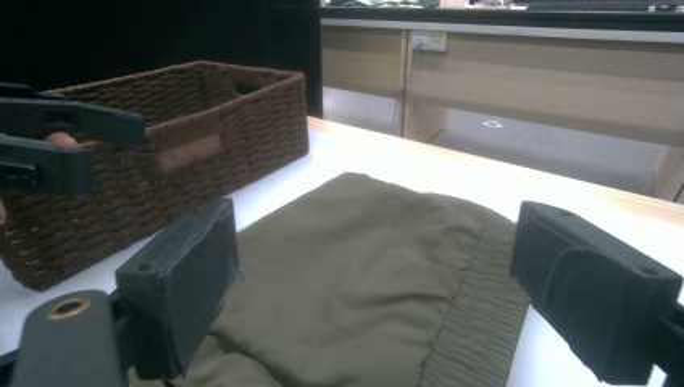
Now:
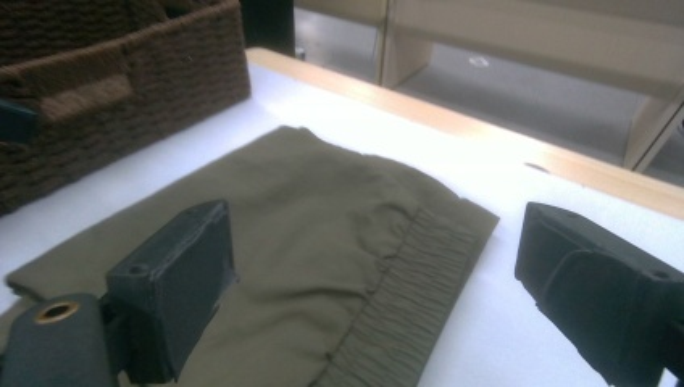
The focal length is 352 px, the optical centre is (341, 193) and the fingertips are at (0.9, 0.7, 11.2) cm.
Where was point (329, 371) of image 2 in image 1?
[433, 356]
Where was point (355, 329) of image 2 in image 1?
[447, 326]
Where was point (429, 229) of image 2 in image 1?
[494, 245]
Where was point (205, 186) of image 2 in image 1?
[288, 221]
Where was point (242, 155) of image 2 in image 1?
[316, 196]
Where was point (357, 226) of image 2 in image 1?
[429, 246]
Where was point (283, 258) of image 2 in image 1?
[370, 273]
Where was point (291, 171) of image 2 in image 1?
[361, 206]
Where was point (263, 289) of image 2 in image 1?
[358, 296]
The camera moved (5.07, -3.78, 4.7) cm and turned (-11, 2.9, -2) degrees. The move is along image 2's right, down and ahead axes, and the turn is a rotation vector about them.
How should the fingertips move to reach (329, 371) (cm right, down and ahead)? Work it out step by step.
In image 1: (433, 356)
Lens distortion: small
With the camera's turn undone = (433, 356) rotated by (11, -2.9, 2) degrees = (405, 281)
Shift in y = 281 - 371 = -90 px
Pixels from centre = 281 - 193 = 88 px
Depth = (focal length · move down - pixels from centre · move ahead) / shift = (352 · (-3.78) - 88 · 4.7) / (-90) = (-1330.56 - 413.6) / (-90) = -1744.16 / (-90) = 19.4 cm
Right of the camera ≈ -0.6 cm
Down from the camera ≈ 10.0 cm
Offset = (right, down, depth) - fingertips = (-0.6, 10.0, 19.4) - (0.9, 0.7, 11.2) = (-1.5, 9.3, 8.2) cm
Between the fingers? no
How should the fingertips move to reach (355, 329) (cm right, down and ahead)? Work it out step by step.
In image 1: (447, 326)
Lens distortion: small
With the camera's turn undone = (447, 326) rotated by (11, -2.9, 2) degrees = (420, 255)
Shift in y = 255 - 329 = -74 px
Pixels from centre = 255 - 193 = 62 px
Depth = (focal length · move down - pixels from centre · move ahead) / shift = (352 · (-3.78) - 62 · 4.7) / (-74) = (-1330.56 - 291.4) / (-74) = -1621.96 / (-74) = 21.9 cm
Right of the camera = (x - centre x) · depth / focal length = (355 - 341) · 21.9 / 352 = 0.9 cm
Down from the camera = (y - centre y) · depth / focal length = (329 - 193) · 21.9 / 352 = 8.5 cm
Offset = (right, down, depth) - fingertips = (0.9, 8.5, 21.9) - (0.9, 0.7, 11.2) = (0.0, 7.8, 10.7) cm
Between the fingers? no
